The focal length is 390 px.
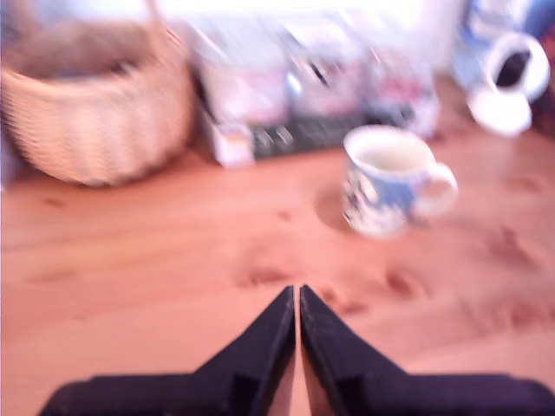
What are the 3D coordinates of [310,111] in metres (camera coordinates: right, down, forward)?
(0.041, -0.121, 0.490)

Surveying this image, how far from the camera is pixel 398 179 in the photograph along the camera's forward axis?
1.160 feet

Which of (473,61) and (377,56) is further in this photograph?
(473,61)

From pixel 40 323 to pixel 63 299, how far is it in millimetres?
26

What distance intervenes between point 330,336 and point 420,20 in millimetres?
719

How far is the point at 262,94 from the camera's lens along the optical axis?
1.458 feet

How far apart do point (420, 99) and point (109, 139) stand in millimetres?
383

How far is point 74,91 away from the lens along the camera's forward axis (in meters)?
0.362

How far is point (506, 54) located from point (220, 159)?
16.40 inches

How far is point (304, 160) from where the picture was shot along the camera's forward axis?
0.507 meters

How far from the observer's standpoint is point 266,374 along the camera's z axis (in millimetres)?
81

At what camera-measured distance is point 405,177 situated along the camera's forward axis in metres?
0.353

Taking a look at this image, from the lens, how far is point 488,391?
54 millimetres

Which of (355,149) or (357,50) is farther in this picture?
(357,50)

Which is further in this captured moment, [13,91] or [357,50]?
[357,50]

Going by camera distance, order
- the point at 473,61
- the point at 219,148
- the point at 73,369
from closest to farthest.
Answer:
the point at 73,369
the point at 219,148
the point at 473,61

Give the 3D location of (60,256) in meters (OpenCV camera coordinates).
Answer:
(-0.204, 0.046, 0.374)

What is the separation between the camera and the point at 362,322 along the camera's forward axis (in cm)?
33.0

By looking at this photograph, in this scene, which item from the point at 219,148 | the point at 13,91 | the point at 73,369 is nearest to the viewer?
the point at 73,369

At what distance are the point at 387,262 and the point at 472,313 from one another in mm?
83

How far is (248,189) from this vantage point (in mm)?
459

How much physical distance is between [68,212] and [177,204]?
113mm

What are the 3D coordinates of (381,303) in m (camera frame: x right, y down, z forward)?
(0.091, 0.083, 0.345)
